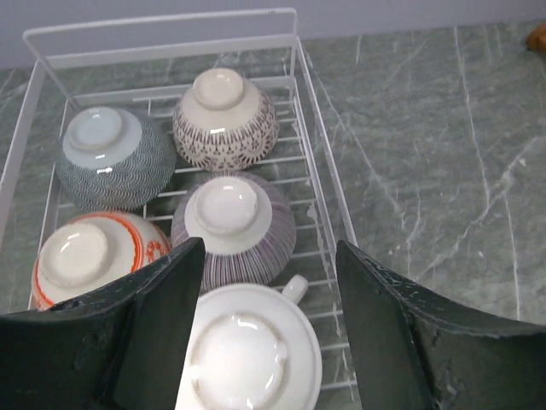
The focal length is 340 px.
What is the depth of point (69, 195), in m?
0.31
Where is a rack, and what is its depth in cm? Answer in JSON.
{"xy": [291, 166], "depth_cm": 39.4}
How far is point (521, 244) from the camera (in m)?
0.35
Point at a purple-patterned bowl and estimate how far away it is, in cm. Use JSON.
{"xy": [241, 217], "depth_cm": 25.0}
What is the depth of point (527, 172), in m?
0.39
